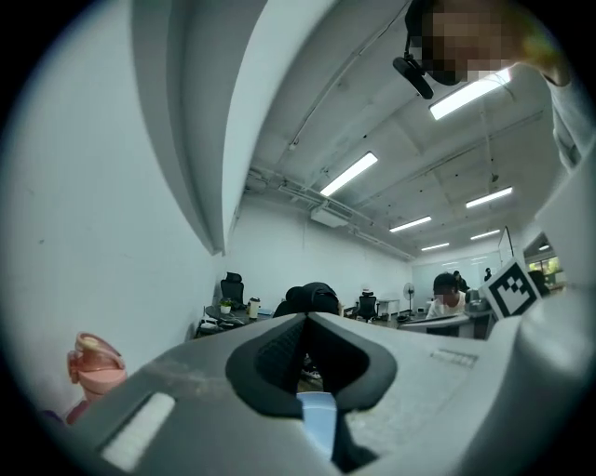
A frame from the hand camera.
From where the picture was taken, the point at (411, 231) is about 452 centimeters away.
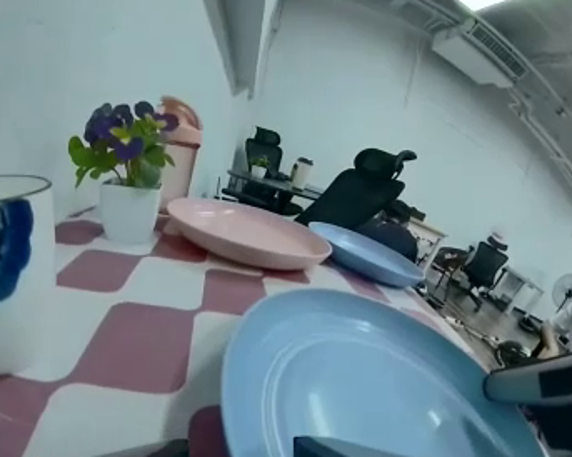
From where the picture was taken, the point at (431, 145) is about 333 centimeters away.
